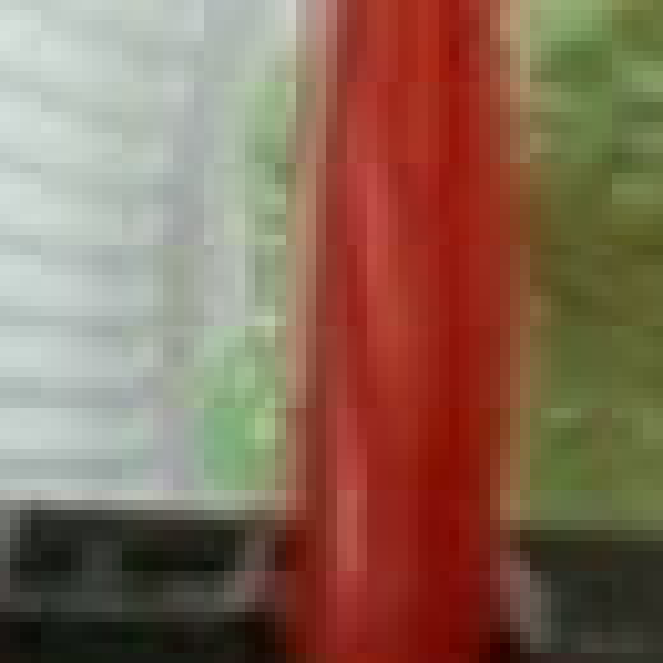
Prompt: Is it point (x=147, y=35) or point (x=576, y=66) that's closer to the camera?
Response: point (x=576, y=66)

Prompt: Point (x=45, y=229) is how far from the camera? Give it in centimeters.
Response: 16.5

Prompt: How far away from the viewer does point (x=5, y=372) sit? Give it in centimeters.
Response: 17.2

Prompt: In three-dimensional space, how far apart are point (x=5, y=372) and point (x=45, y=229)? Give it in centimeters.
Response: 1.8

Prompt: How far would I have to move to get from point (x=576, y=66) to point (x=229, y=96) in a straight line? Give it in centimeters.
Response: 5.0

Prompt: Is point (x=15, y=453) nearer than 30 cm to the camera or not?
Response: yes

